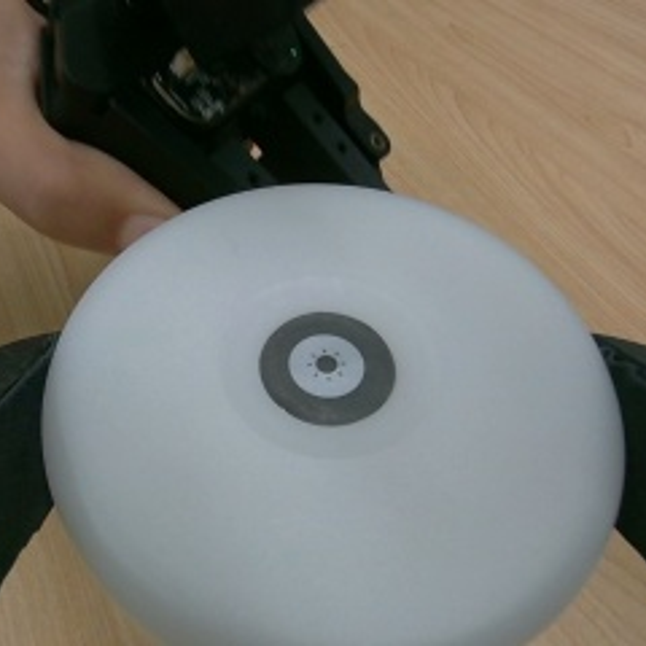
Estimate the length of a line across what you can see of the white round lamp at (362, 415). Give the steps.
Real span ~ 7.5 cm
Endpoints: (44, 415), (617, 415)
Span in pixels = 617 - 44 = 573 px
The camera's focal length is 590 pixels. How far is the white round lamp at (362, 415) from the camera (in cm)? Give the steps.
Depth = focal length * real span / span in pixels = 590 * 7.5 / 573 = 7.7 cm
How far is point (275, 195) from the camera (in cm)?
9.3
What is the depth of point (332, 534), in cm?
6.5
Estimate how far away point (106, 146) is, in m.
0.131
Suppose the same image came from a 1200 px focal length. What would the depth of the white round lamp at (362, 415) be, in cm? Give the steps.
Depth = focal length * real span / span in pixels = 1200 * 7.5 / 573 = 15.7 cm
